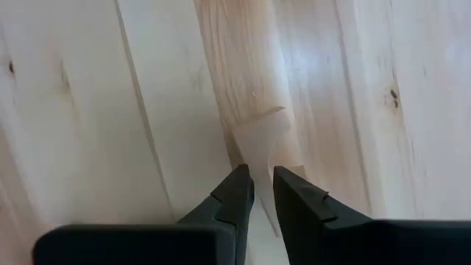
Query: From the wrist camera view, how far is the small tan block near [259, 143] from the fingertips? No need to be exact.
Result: Right now, the small tan block near [259, 143] is 4 centimetres from the gripper tips.
